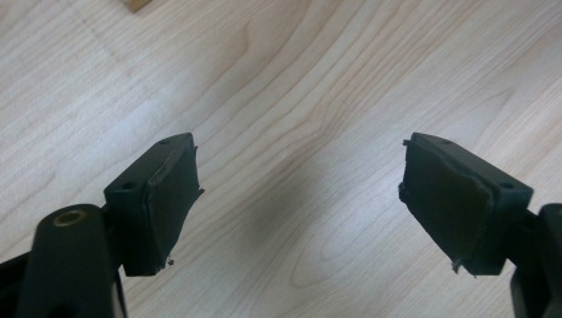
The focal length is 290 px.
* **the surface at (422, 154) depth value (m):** 0.093
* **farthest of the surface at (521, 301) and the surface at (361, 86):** surface at (361, 86)
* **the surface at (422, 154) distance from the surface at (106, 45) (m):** 0.171
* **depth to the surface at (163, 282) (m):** 0.150
